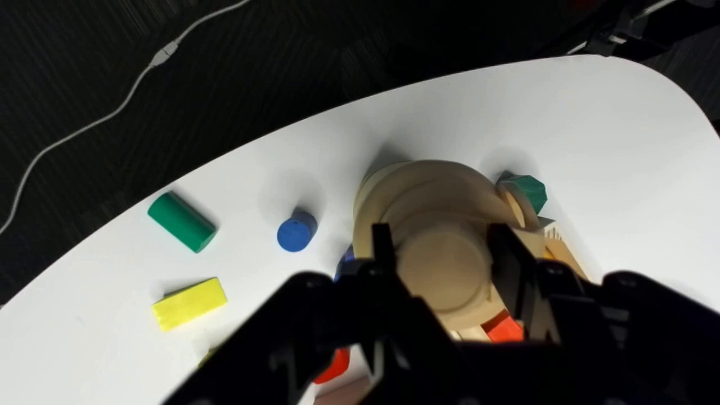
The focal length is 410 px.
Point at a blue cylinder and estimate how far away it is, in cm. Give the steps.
Location: (296, 232)
Edges: (285, 221), (309, 242)
Apparent span = sqrt((309 - 285)**2 + (242 - 221)**2) = 32 px
Actual span ~ 2.8 cm
Distance from the camera = focal length * actual span / apparent span = 410 * 2.8 / 32 = 35.9 cm
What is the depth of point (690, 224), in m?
0.43
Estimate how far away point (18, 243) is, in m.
1.21
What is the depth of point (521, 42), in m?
1.17
